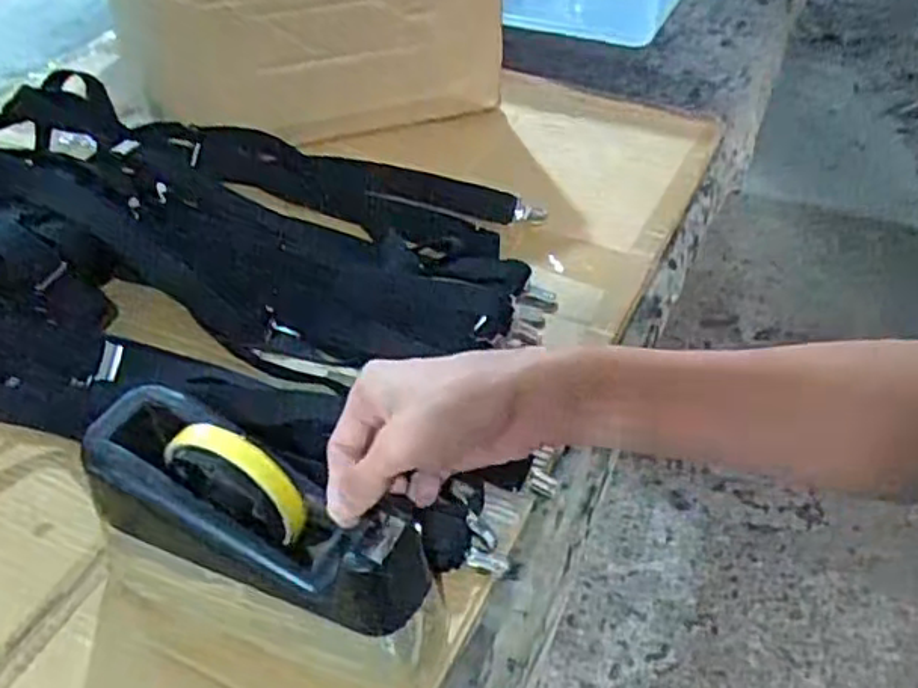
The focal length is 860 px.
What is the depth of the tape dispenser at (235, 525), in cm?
45.1
